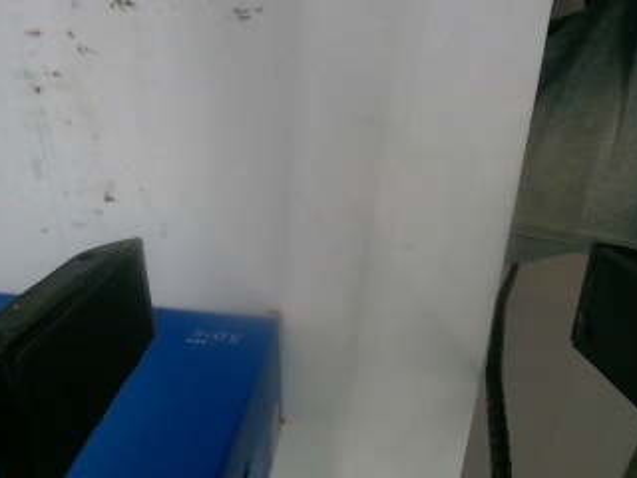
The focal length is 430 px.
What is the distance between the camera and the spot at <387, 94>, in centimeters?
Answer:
24.4 centimeters
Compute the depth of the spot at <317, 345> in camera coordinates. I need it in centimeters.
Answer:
31.0 centimeters
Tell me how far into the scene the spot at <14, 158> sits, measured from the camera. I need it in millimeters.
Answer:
282 millimeters
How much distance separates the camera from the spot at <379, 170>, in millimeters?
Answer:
260 millimeters
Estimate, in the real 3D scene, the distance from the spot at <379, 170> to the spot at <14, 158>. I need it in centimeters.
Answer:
23.7 centimeters
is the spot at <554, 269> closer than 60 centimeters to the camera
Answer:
Nope
